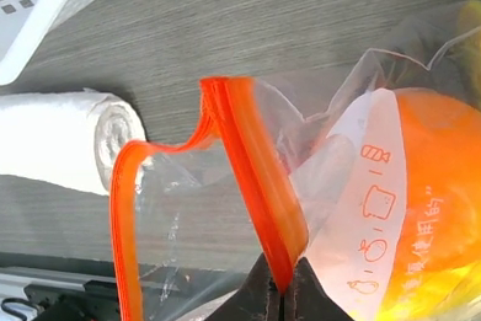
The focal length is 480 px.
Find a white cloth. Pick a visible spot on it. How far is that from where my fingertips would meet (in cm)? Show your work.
Where the fingertips would meet: pixel (285, 261), depth ≈ 14.9 cm
White cloth: pixel (62, 139), depth ≈ 39.1 cm
Ahead = object depth - fingertip depth = 39.1 - 14.9 = 24.2 cm
Right of the fingertips ≈ -18.7 cm
Down from the fingertips ≈ -7.0 cm
Total distance = sqrt(ahead^2 + right^2 + down^2) = sqrt(24.2^2 + (-18.7)^2 + (-7.0)^2) = 31.4 cm
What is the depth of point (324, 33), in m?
0.311
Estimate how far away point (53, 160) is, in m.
0.403
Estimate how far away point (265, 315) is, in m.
0.093
